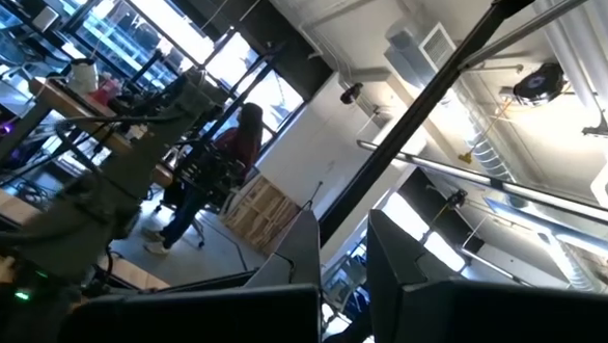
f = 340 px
### Depth of point (x=336, y=311) from the viewer?
About 4.25 m.

### How far away does point (x=270, y=190) sit from the point where this was shot?
About 4.85 m.

### Which one's further back, point (x=500, y=151) or point (x=419, y=63)?
Point (x=500, y=151).

### How far does point (x=580, y=9) lie from the point of view of this shot?
About 1.58 m.

### Of point (x=59, y=4) and point (x=235, y=41), which lies nearer to the camera?
Point (x=59, y=4).

